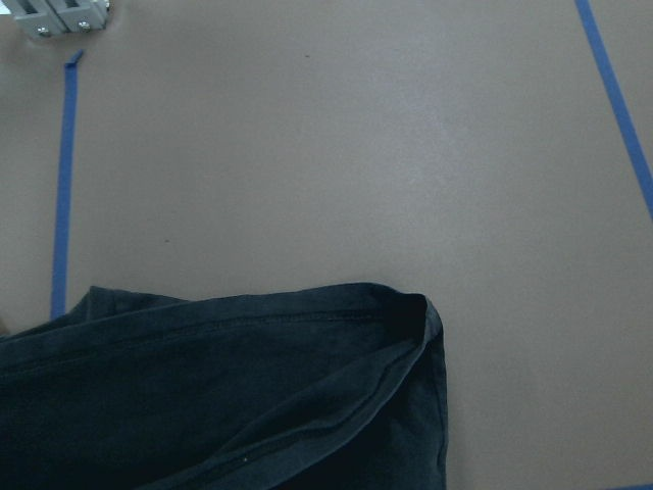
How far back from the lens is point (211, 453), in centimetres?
27.6
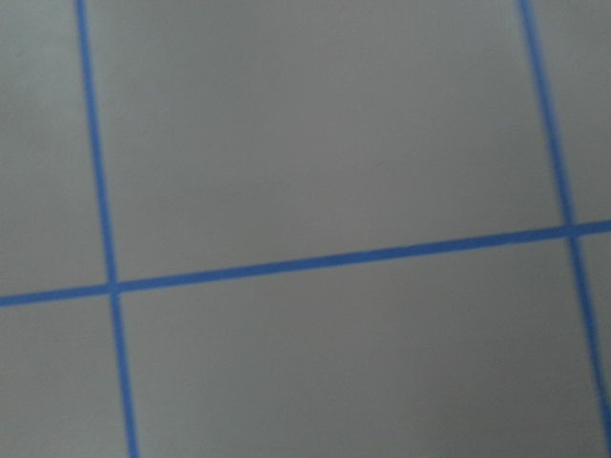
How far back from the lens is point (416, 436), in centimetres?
37.9
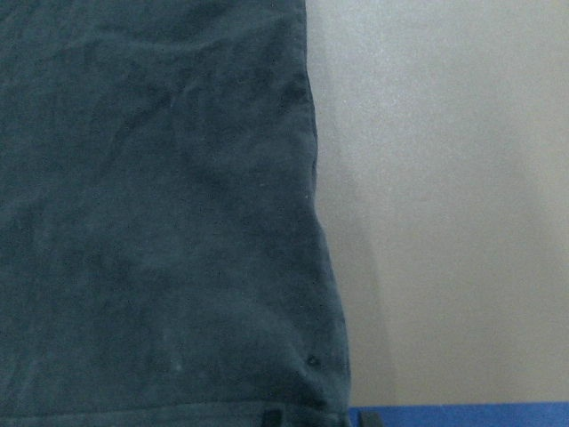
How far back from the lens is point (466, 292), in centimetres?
17.9
